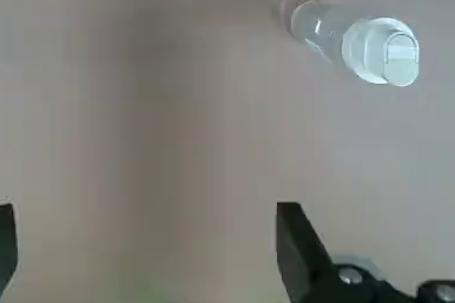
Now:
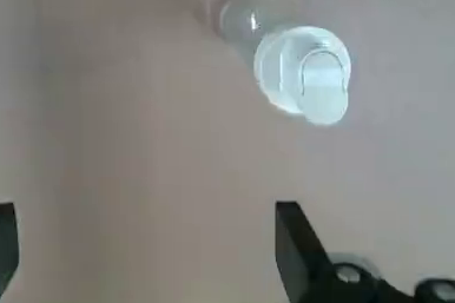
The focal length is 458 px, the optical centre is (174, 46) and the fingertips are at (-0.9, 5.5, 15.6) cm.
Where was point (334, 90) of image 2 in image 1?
[410, 62]
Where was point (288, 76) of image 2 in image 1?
[372, 53]
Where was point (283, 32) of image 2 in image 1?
[366, 21]
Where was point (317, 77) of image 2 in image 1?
[398, 52]
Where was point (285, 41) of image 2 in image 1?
[369, 27]
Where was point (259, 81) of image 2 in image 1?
[346, 58]
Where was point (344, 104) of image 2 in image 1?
[415, 73]
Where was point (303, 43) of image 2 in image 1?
[384, 29]
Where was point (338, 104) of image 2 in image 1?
[412, 72]
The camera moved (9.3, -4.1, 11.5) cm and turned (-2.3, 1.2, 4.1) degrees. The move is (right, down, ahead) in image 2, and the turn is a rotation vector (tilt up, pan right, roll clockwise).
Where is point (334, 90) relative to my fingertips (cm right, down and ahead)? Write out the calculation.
Same point in image 1: (410, 62)
Lens distortion: small
With the camera's turn undone = (410, 62) rotated by (2.3, -1.2, -4.1) degrees = (398, 27)
Shift in x = 398 - 334 = 64 px
Pixels from centre = 398 - 174 = 224 px
Depth = (focal length · move right - pixels from centre · move ahead) / shift = (458 · 9.3 - 224 · 11.5) / 64 = (4259.4 - 2576) / 64 = 1683.4 / 64 = 26.3 cm
Right of the camera = (x - centre x) · depth / focal length = (334 - 174) · 26.3 / 458 = 9.2 cm
Down from the camera = (y - centre y) · depth / focal length = (90 - 46) · 26.3 / 458 = 2.5 cm
From the fingertips = (right, down, depth) - fingertips = (9.2, 2.5, 26.3) - (-0.9, 5.5, 15.6) = (10.1, -3.0, 10.7) cm
Between the fingers? no
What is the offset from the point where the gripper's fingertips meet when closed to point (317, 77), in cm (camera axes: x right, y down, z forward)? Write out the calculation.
Same point in image 1: (398, 52)
Lens distortion: small
With the camera's turn undone = (398, 52) rotated by (2.3, -1.2, -4.1) degrees = (386, 18)
Shift in x = 386 - 317 = 69 px
Pixels from centre = 386 - 174 = 212 px
Depth = (focal length · move right - pixels from centre · move ahead) / shift = (458 · 9.3 - 212 · 11.5) / 69 = (4259.4 - 2438) / 69 = 1821.4 / 69 = 26.4 cm
Right of the camera = (x - centre x) · depth / focal length = (317 - 174) · 26.4 / 458 = 8.2 cm
Down from the camera = (y - centre y) · depth / focal length = (77 - 46) · 26.4 / 458 = 1.8 cm
From the fingertips = (right, down, depth) - fingertips = (8.2, 1.8, 26.4) - (-0.9, 5.5, 15.6) = (9.1, -3.7, 10.8) cm
Between the fingers? no
